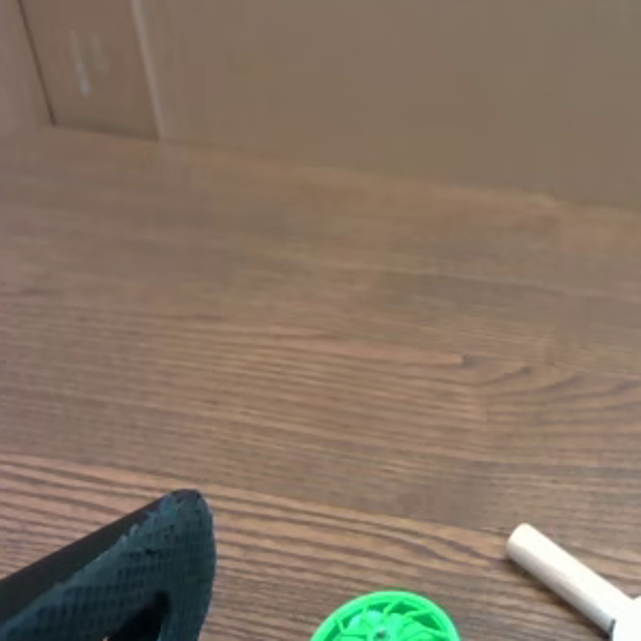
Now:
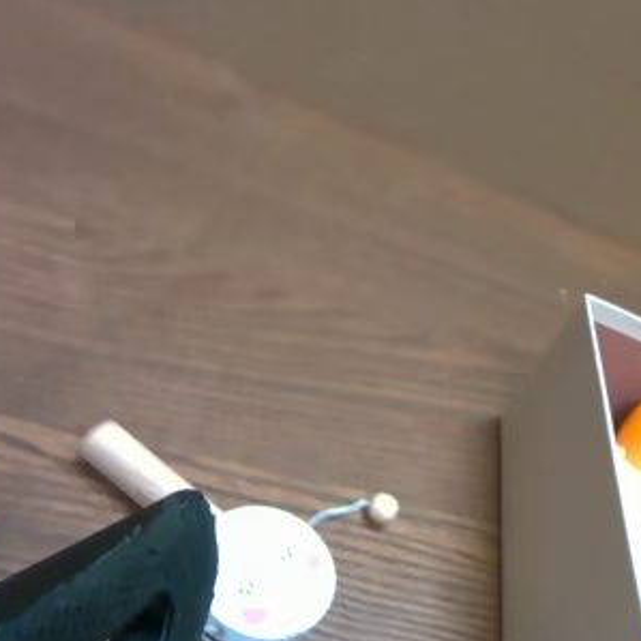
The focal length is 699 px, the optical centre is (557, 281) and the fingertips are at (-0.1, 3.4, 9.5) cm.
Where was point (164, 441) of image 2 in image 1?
[567, 537]
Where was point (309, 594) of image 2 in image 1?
out of view
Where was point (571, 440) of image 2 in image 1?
out of view
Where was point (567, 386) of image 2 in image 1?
out of view
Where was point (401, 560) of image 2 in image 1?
out of view
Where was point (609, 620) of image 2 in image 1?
out of view
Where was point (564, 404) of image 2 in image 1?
out of view
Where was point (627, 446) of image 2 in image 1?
out of view
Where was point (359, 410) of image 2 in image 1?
out of view
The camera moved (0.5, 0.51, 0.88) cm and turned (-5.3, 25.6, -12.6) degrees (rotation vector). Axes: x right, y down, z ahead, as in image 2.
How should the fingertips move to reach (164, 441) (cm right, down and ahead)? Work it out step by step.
Match in image 1: (567, 537)
Lens distortion: small, but the parallax is too slight for a reliable depth
Depth ≈ 26.8 cm
Right of the camera ≈ -15.3 cm
Down from the camera ≈ 6.2 cm
Offset = (right, down, depth) - fingertips = (-15.3, 6.2, 26.8) - (-0.1, 3.4, 9.5) = (-15.2, 2.8, 17.3) cm
Between the fingers? no
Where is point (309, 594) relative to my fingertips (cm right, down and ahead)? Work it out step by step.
Match in image 1: out of view, so can't triangulate
Depth ≈ 24.2 cm
Right of the camera ≈ -8.7 cm
Down from the camera ≈ 11.0 cm
Offset = (right, down, depth) - fingertips = (-8.7, 11.0, 24.2) - (-0.1, 3.4, 9.5) = (-8.6, 7.6, 14.7) cm
Between the fingers? no
